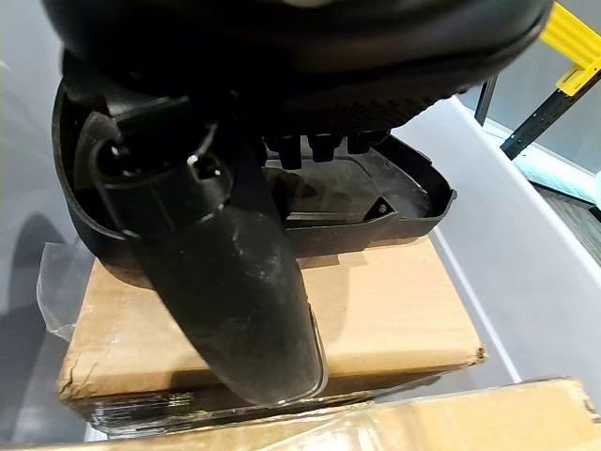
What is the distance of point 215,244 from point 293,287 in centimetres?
2.6

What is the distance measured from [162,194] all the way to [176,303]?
2.6cm

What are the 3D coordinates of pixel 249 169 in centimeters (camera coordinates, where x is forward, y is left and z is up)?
(6.3, 1.1, 1.4)

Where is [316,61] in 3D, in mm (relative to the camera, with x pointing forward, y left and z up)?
(47, -3, 28)

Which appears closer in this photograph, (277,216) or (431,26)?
(431,26)

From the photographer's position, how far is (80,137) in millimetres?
156

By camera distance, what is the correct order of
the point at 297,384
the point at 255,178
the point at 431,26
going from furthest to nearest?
the point at 297,384, the point at 255,178, the point at 431,26

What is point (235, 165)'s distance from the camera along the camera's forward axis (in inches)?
2.36

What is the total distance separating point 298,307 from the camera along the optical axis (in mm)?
79

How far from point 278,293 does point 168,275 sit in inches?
1.01

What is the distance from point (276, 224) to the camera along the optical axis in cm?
6.9

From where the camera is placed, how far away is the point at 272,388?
89mm

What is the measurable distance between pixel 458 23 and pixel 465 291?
9.83 inches

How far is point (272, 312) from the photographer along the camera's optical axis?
2.84 inches

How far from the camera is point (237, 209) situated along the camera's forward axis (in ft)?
0.20

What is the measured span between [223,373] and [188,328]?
22 mm

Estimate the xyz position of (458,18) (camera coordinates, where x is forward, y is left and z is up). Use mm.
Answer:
(43, -24, 32)

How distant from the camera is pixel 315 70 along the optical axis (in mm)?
48

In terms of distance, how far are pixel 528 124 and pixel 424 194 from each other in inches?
23.99

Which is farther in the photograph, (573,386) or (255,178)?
(573,386)

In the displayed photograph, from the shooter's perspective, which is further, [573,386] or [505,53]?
[573,386]

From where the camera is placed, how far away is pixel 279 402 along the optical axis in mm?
95

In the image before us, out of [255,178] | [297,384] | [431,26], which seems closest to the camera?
[431,26]
